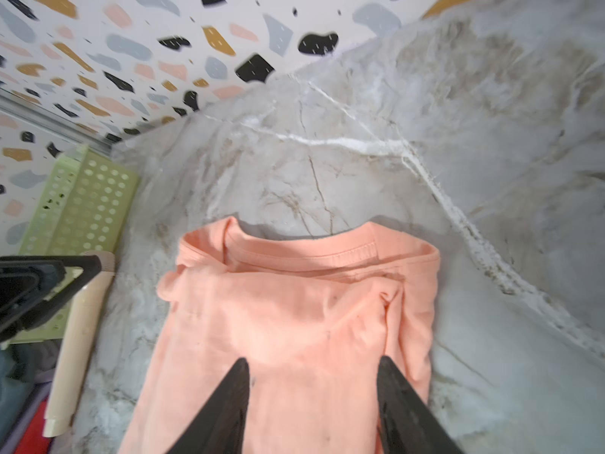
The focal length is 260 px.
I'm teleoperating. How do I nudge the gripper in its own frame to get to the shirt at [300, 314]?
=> 6 millimetres to the left, then 43 millimetres down, then 69 millimetres forward
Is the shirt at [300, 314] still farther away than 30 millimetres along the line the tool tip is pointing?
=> yes
